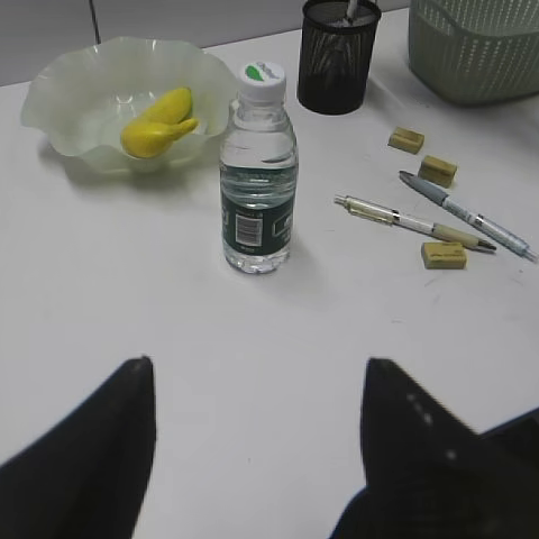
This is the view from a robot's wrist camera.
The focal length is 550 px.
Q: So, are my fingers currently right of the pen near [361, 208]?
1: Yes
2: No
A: 2
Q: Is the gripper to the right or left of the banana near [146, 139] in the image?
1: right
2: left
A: 1
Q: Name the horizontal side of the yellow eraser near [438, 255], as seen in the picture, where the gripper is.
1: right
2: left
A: 2
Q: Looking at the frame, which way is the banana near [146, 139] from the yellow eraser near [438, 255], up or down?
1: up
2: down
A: 1
